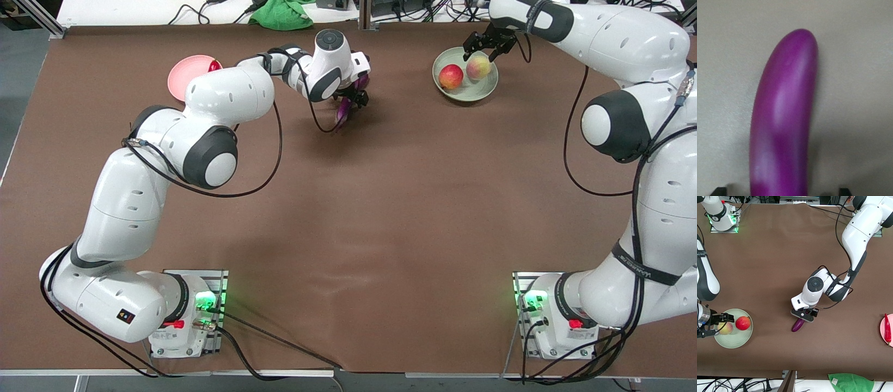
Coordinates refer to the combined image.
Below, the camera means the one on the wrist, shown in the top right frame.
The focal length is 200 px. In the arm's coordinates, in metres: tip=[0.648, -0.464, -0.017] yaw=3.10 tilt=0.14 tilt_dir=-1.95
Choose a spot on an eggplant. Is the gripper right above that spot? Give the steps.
Eggplant: pixel (782, 136)
Going straight down, the gripper lands at: (783, 192)
Error right in the image ≈ 0.001 m
Error up in the image ≈ 0.049 m
Image right, in the arm's axes = (cos(yaw), sin(yaw)) = (cos(3.10), sin(3.10)) = (-0.999, 0.042)
Image up, in the arm's axes = (-sin(yaw), cos(yaw)) = (-0.042, -0.999)
Move = error right * image right + error up * image up = 0.001 * (-0.999, 0.042) + 0.049 * (-0.042, -0.999) = (-0.003, -0.049) m
Goal = tip + move = (0.648, -0.464) + (-0.003, -0.049) = (0.645, -0.513) m
Distance to move = sqrt((-0.003)^2 + (-0.049)^2) = 0.049 m
Lined up (within 0.02 m)? 0.049 >= 0.02, so no
